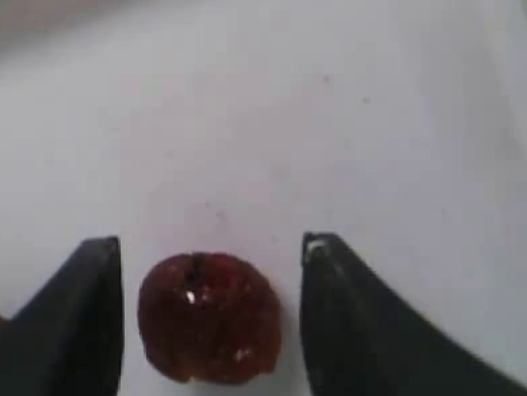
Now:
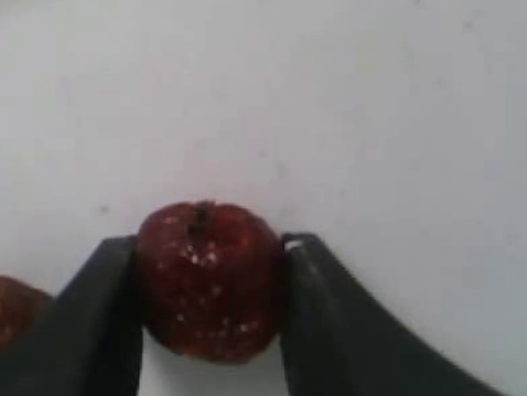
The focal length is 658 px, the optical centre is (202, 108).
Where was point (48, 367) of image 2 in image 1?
on the gripper
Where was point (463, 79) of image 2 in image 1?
[365, 149]
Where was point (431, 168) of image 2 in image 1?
[343, 221]
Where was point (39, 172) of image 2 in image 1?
[19, 218]
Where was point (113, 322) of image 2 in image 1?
on the gripper
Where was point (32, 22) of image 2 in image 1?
[19, 92]
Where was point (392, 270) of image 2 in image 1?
hidden
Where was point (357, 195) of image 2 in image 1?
[284, 243]
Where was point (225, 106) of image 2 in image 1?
[176, 165]
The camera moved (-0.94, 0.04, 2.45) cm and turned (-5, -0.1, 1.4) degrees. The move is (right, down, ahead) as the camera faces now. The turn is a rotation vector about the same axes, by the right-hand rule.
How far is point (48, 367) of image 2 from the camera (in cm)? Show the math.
In image 1: it moves with the camera, so can't triangulate
Depth by eye ~ 7.6 cm
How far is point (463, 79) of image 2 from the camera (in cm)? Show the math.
In image 1: (365, 149)
Lens distortion: small
With the camera's turn undone = (365, 149) rotated by (5, 0.1, -1.4) degrees = (366, 88)
Disparity in x = 366 - 463 = -97 px
Pixels from centre = 366 - 202 = 164 px
Depth = (focal length * move right - pixels from centre * move ahead) / disparity = (658 * (-0.94) - 164 * 2.45) / (-97) = (-618.52 - 401.8) / (-97) = -1020.32 / (-97) = 10.5 cm
